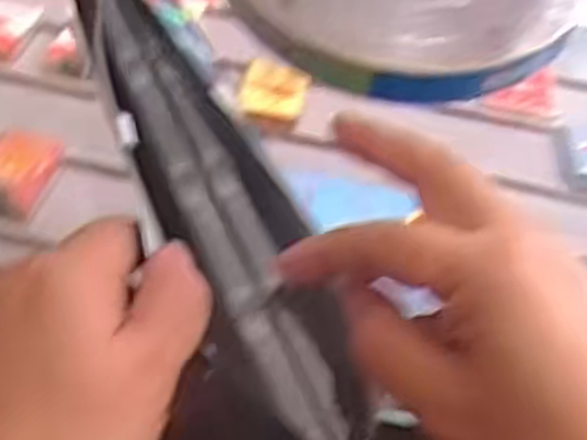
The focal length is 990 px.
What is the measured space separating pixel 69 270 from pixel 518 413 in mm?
133

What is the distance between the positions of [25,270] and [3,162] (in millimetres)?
454

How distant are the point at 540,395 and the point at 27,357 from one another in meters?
0.140

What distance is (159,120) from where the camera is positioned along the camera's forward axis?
37.0cm

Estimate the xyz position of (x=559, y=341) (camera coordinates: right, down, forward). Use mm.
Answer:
(70, 32, 269)

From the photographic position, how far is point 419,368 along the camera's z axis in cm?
28.9

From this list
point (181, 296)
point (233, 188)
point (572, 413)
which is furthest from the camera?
point (233, 188)

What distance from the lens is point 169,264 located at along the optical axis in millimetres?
320

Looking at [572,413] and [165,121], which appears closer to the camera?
[572,413]

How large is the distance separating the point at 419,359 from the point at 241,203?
3.90 inches

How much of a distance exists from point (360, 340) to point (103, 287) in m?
0.080

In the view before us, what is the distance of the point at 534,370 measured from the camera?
0.883ft

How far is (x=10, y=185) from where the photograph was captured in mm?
695

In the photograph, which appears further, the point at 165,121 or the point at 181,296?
the point at 165,121

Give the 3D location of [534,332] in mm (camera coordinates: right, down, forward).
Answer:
(64, 30, 270)

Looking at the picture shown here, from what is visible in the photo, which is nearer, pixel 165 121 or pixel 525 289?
pixel 525 289

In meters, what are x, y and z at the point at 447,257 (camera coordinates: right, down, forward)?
(0.043, 0.010, 0.280)

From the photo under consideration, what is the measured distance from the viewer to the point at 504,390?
271mm

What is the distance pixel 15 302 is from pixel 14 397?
0.029 metres

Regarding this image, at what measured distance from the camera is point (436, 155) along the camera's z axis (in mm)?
322

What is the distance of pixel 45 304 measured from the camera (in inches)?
11.10

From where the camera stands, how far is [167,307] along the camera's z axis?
298mm

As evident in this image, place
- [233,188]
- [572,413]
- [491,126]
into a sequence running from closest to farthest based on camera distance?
[572,413] → [233,188] → [491,126]
